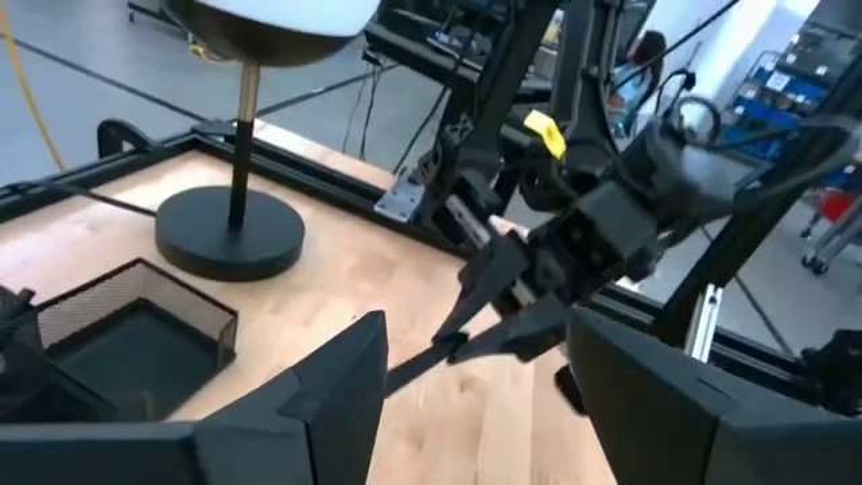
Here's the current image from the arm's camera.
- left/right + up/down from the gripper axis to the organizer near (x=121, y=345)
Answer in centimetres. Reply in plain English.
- Aligning the claw with the organizer near (x=121, y=345) in the gripper's frame takes 26 centimetres left and 14 centimetres down.
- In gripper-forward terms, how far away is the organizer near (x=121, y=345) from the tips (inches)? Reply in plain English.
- To be level with the organizer near (x=121, y=345), the gripper must still advance 8 inches.
